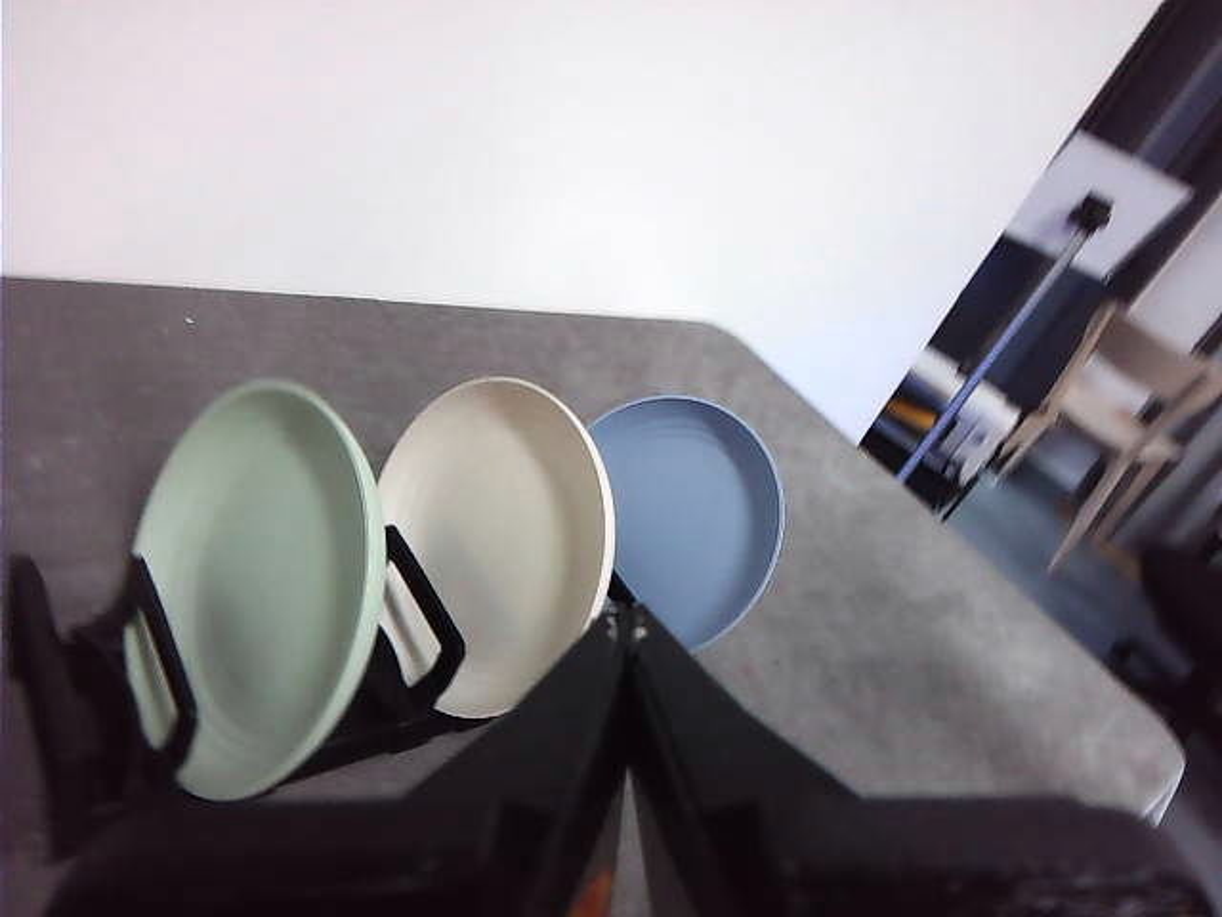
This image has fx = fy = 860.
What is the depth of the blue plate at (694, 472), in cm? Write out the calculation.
Physical span ≈ 18.0 cm
Edges: (675, 395), (717, 636)
Span in the image = √((717 - 675)² + (636 - 395)²) = 245 px
Depth = focal length · physical span / span in the image = 860 · 18.0 / 245 = 63.2 cm
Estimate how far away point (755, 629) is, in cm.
73.1
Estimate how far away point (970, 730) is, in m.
0.74
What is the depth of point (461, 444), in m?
0.55
